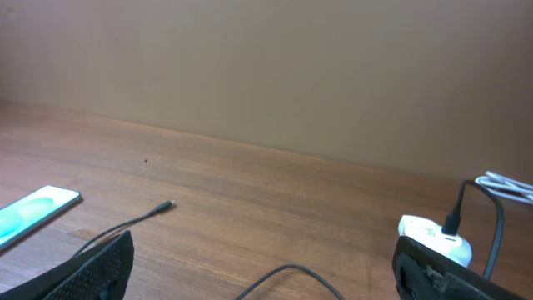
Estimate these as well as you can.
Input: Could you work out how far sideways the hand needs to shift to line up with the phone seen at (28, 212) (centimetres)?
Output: 32.5 left
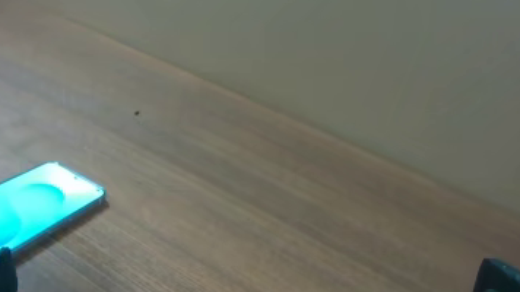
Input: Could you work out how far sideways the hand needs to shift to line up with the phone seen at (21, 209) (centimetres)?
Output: 17.2 left
